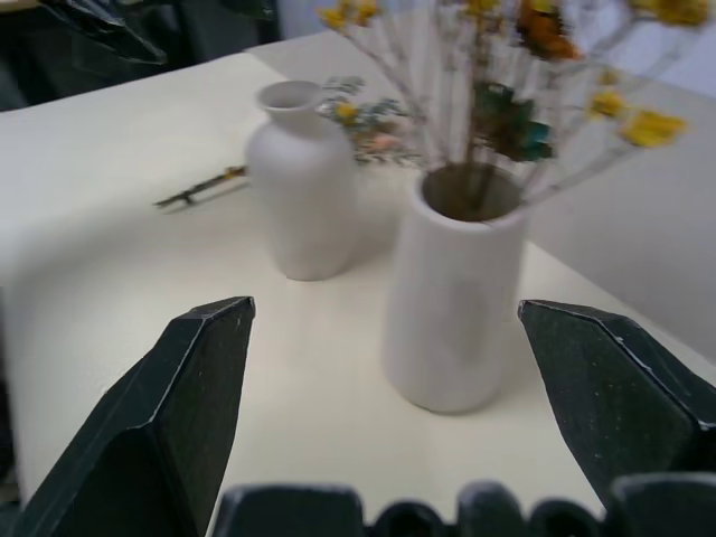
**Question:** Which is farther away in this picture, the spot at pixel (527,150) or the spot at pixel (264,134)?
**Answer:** The spot at pixel (264,134).

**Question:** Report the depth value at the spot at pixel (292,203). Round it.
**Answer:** 31 centimetres.

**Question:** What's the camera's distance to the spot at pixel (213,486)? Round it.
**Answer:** 7 centimetres.

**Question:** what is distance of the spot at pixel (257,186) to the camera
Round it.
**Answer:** 31 centimetres.

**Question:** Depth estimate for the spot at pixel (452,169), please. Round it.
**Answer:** 22 centimetres.

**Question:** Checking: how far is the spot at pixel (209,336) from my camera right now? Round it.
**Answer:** 7 centimetres.

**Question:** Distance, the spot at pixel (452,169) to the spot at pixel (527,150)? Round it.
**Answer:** 4 centimetres.

